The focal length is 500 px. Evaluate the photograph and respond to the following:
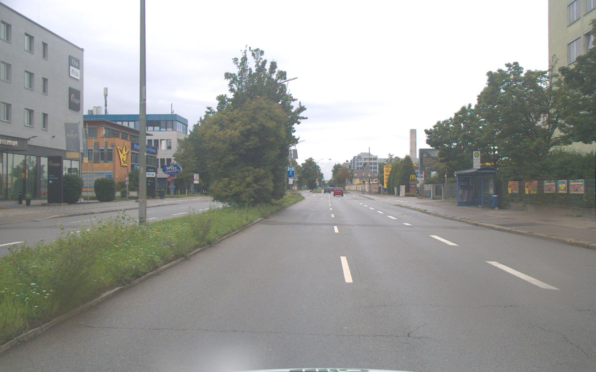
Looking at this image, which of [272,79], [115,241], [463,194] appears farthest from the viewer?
[463,194]

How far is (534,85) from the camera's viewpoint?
96.9ft

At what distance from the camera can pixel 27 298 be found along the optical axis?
525 centimetres

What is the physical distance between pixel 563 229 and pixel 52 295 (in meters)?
17.8

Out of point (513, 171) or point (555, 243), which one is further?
point (513, 171)

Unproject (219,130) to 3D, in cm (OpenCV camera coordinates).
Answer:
(-434, -263, 2619)

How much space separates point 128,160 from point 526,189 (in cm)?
5750

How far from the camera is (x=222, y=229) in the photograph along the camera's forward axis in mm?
14695

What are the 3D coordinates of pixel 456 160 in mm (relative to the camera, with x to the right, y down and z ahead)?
(13820, -1931, 45192)

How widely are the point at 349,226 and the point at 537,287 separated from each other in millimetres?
12204

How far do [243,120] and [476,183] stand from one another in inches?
783

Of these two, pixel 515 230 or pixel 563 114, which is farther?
pixel 563 114

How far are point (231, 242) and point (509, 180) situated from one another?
2411cm

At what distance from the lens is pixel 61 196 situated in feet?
129

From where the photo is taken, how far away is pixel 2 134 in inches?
1575

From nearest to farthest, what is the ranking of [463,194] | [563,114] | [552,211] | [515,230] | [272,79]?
[515,230], [563,114], [552,211], [272,79], [463,194]

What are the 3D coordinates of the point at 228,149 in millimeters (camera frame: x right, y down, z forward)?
(-3784, -1619, 25309)

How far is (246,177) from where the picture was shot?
2561 centimetres

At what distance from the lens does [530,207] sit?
28715 mm

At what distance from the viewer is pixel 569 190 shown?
2485 centimetres

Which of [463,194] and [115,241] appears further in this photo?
[463,194]

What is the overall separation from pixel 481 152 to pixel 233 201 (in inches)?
845

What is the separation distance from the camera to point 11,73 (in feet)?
136
